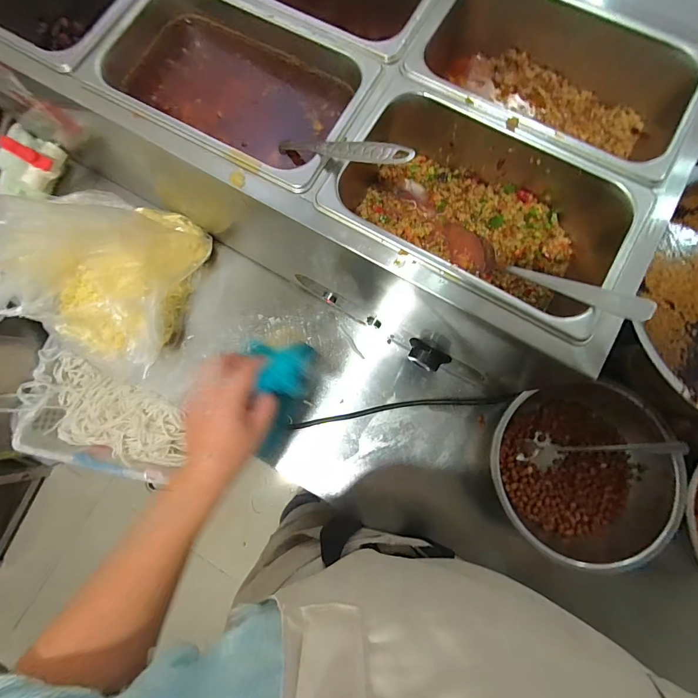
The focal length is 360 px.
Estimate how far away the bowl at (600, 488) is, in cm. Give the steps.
Opposite edges: (490, 473), (686, 473)
Real span ≈ 24.2 cm
Span in the image = 686 − 490 = 196 px
Depth = focal length × real span / span in the image = 360 × 24.2 / 196 = 44.4 cm
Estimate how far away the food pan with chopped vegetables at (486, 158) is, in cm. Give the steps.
Opposite edges: (317, 188), (600, 321)
Real span ≈ 30.4 cm
Span in the image = √((600 − 317)² + (321 − 188)²) = 313 px
Depth = focal length × real span / span in the image = 360 × 30.4 / 313 = 35.0 cm
